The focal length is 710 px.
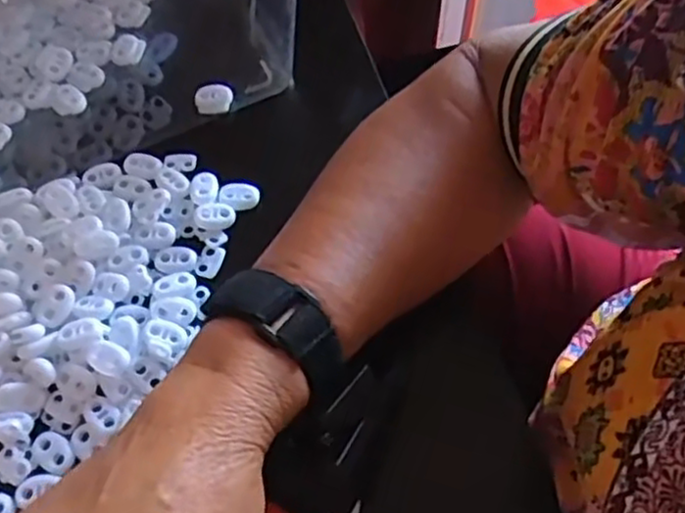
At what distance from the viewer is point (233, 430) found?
9.65 inches

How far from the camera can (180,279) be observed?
0.371 meters

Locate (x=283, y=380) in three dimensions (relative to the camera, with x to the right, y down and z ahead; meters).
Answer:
(-0.022, 0.046, 0.265)

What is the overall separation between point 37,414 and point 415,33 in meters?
0.588

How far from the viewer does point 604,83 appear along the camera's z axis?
10.59 inches

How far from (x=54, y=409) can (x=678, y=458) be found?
10.78 inches

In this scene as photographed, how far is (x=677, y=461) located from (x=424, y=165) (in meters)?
0.153

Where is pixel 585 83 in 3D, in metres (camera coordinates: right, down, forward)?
(0.094, -0.067, 0.275)

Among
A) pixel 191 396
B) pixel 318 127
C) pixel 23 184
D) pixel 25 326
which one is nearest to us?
pixel 191 396

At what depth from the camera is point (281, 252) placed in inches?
11.62

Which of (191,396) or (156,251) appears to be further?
(156,251)

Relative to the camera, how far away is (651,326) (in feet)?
0.869

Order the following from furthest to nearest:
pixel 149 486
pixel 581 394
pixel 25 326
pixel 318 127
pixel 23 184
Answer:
1. pixel 318 127
2. pixel 23 184
3. pixel 25 326
4. pixel 581 394
5. pixel 149 486

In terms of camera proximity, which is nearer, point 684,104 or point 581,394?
point 684,104

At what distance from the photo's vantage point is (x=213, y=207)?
389mm

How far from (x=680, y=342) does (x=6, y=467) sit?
0.296m

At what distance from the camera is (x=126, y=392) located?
1.129 ft

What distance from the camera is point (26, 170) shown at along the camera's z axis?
0.402m

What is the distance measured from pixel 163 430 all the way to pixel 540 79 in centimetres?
20.1

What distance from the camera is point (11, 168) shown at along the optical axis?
1.319ft

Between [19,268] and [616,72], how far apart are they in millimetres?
298

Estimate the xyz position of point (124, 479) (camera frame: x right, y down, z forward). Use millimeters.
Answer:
(-69, 71, 225)

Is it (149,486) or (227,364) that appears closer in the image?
(149,486)
